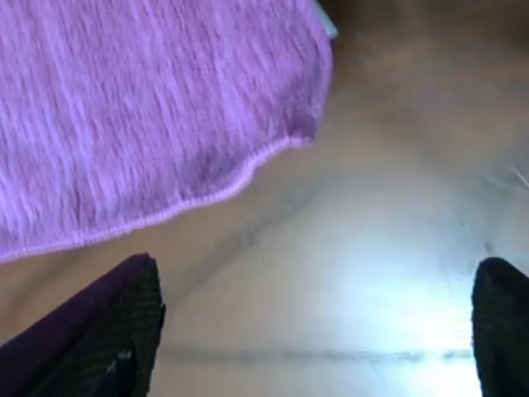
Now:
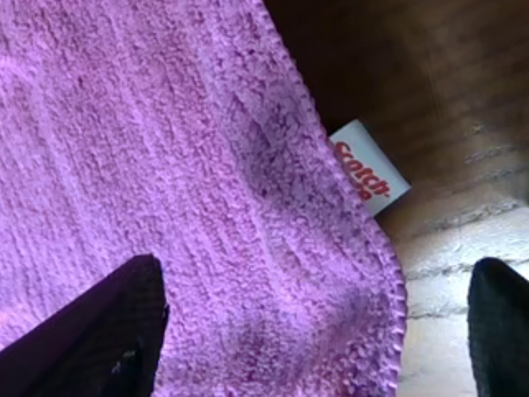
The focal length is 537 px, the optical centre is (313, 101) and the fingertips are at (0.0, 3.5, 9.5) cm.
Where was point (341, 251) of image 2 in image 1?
[290, 44]
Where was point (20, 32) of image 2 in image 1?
out of view
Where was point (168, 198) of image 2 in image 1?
[145, 53]
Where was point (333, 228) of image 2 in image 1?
[287, 27]
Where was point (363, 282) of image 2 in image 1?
[303, 66]
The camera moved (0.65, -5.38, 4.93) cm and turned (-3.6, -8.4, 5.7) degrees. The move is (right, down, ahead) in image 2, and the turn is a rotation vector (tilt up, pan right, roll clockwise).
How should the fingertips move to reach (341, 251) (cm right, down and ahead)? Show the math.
In image 1: (290, 44)
Lens distortion: small
Corrected for the turn = (290, 44) rotated by (3.6, 8.4, -5.7) degrees = (362, 8)
Disparity in y = 8 - 251 = -243 px
Pixels from centre = 8 - 101 = -93 px
Depth = (focal length · move down - pixels from centre · move ahead) / disparity = (537 · (-5.38) - (-93) · 4.93) / (-243) = (-2889.06 - (-458.49)) / (-243) = -2430.57 / (-243) = 10.0 cm
Right of the camera = (x - centre x) · depth / focal length = (341 - 313) · 10.0 / 537 = 0.5 cm
Down from the camera = (y - centre y) · depth / focal length = (251 - 101) · 10.0 / 537 = 2.8 cm
Offset = (right, down, depth) - fingertips = (0.5, 2.8, 10.0) - (0.0, 3.5, 9.5) = (0.5, -0.7, 0.5) cm
Between the fingers? maybe
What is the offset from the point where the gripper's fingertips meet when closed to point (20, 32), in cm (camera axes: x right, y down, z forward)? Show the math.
In image 1: out of view, so can't triangulate
Depth by eye ≈ 17.1 cm
Right of the camera = (x - centre x) · depth / focal length = (20 - 313) · 17.1 / 537 = -9.3 cm
Down from the camera = (y - centre y) · depth / focal length = (32 - 101) · 17.1 / 537 = -2.2 cm
Offset = (right, down, depth) - fingertips = (-9.3, -2.2, 17.1) - (0.0, 3.5, 9.5) = (-9.3, -5.7, 7.6) cm
Between the fingers? no
